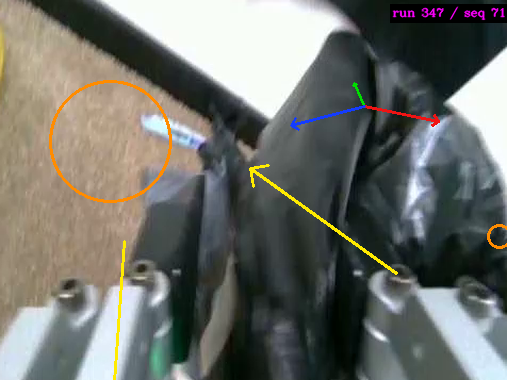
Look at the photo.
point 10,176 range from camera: 32.9cm.
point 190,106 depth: 53.0cm.
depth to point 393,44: 43.4cm.
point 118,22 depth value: 44.4cm.
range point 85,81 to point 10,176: 14.3cm.
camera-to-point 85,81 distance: 43.2cm.
